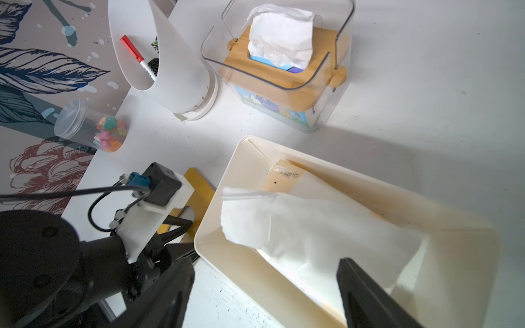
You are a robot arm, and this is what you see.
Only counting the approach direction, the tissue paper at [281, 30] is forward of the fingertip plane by 7.4 inches.
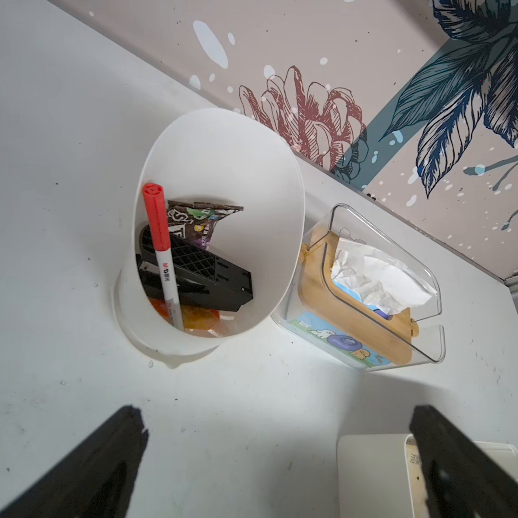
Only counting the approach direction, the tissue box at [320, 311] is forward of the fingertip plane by 7.2 inches.
